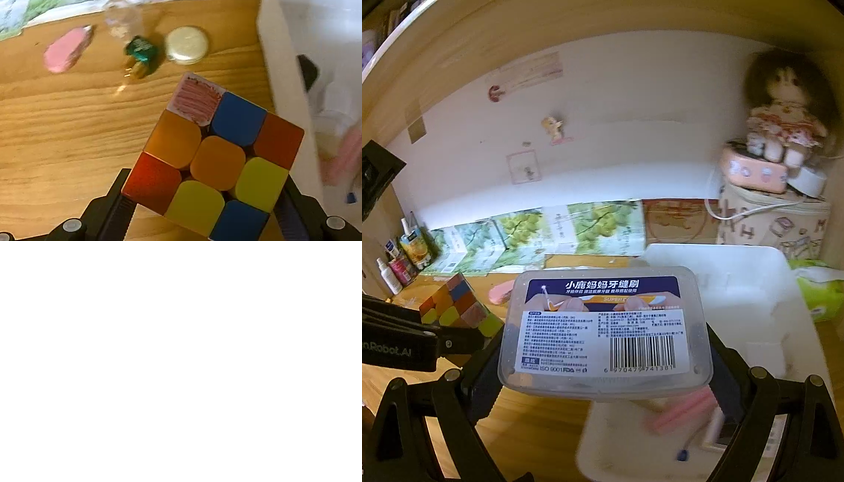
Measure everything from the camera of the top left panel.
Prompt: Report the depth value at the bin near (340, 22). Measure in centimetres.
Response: 36.5 centimetres.

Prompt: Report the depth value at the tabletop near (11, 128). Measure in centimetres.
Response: 27.6 centimetres.

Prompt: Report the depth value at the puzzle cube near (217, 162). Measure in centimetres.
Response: 9.2 centimetres.

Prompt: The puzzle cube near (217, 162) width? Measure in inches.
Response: 2.1 inches.

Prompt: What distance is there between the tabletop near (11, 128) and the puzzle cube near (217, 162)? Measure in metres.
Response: 0.317 metres.

